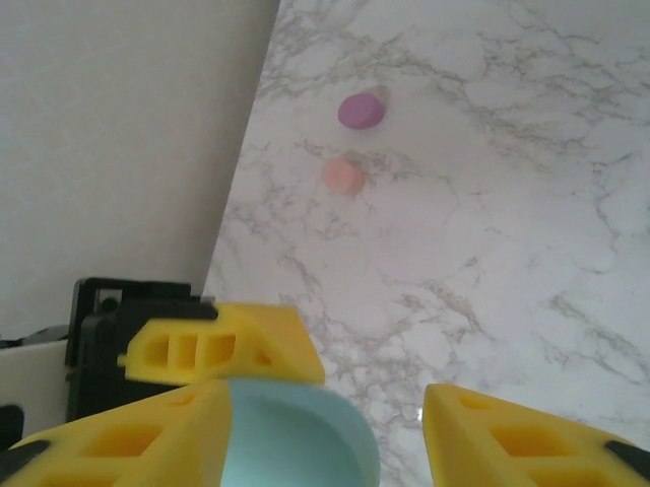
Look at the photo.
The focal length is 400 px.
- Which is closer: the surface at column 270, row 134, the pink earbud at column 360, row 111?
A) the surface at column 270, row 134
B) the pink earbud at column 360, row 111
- B)
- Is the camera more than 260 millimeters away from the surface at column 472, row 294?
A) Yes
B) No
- A)
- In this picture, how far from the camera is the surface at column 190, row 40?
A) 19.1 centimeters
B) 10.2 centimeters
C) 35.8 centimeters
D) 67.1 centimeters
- D)
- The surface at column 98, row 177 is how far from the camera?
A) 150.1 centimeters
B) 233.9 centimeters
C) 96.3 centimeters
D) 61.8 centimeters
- D)
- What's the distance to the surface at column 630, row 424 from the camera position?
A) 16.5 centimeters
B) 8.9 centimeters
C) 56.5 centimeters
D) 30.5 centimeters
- D)
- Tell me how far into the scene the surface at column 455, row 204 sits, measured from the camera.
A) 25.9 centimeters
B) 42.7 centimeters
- B)
